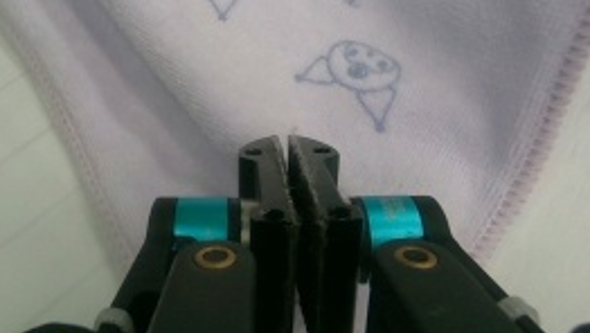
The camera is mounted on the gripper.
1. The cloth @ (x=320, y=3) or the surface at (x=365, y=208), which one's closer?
surface at (x=365, y=208)
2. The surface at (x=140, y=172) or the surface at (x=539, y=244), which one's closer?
surface at (x=140, y=172)
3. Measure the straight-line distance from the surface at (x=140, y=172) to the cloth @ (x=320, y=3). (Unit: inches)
3
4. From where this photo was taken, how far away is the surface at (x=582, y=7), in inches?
4
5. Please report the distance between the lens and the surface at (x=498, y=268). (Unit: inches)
5
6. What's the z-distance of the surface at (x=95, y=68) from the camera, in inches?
5
